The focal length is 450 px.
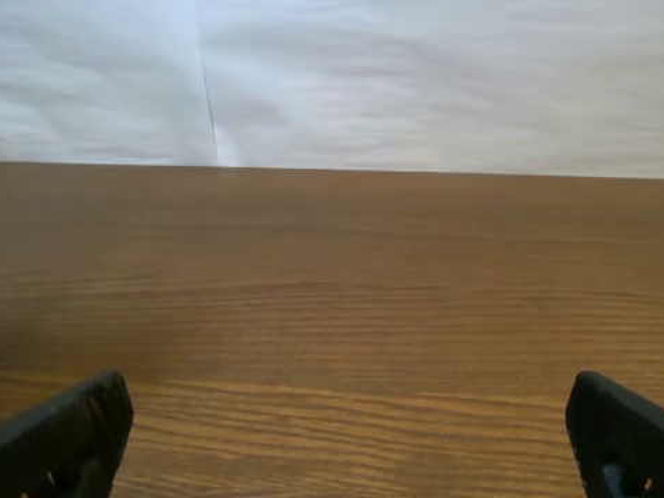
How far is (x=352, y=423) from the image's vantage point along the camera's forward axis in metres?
0.287

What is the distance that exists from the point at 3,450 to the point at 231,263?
37.7 cm

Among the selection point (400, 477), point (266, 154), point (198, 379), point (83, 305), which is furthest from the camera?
point (266, 154)

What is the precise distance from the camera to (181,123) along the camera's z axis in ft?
2.035

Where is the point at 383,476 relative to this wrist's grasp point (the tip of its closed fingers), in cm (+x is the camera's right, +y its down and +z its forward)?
(2.6, 9.8, 15.7)

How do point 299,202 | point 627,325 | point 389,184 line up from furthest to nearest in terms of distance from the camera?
1. point 389,184
2. point 299,202
3. point 627,325

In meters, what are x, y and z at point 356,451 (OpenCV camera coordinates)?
(0.015, 0.122, 0.270)

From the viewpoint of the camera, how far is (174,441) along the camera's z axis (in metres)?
0.279

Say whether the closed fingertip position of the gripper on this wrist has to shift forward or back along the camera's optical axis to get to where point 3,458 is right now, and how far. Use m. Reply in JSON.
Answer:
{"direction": "back", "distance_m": 0.029}

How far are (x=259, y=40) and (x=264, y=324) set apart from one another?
0.361 metres

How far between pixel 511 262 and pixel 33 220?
525mm

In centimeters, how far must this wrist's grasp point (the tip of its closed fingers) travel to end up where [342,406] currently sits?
21.3

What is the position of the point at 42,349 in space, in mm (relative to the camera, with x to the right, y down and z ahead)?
(-221, 77, 351)

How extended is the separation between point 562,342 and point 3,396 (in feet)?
1.328

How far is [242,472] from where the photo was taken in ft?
0.857

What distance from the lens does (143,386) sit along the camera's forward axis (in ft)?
1.043

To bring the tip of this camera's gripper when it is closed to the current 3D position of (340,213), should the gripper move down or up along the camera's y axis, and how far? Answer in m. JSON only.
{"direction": "up", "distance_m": 0.072}

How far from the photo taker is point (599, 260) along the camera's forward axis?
0.432 metres

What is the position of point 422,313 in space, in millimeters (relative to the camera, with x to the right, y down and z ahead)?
(76, 54, 375)

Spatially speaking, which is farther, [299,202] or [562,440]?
[299,202]

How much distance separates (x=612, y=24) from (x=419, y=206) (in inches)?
11.49

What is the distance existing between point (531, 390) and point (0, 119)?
74.6cm

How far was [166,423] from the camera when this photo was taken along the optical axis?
291 millimetres

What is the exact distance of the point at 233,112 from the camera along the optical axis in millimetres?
603

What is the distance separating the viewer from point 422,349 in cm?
34.1

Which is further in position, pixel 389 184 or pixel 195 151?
pixel 195 151

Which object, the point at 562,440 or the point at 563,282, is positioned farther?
the point at 563,282
